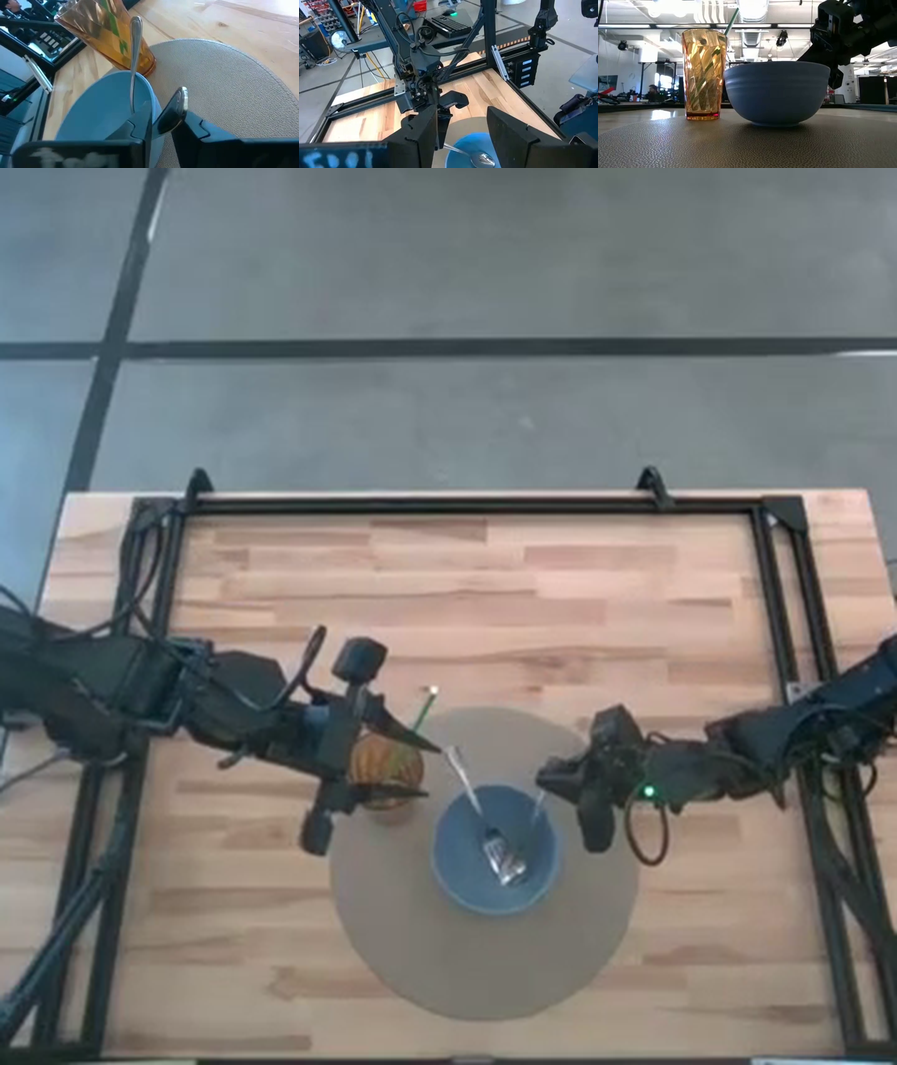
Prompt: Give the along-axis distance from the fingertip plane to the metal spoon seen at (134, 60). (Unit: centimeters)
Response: 8.2 cm

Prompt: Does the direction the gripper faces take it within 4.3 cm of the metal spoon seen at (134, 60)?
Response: yes

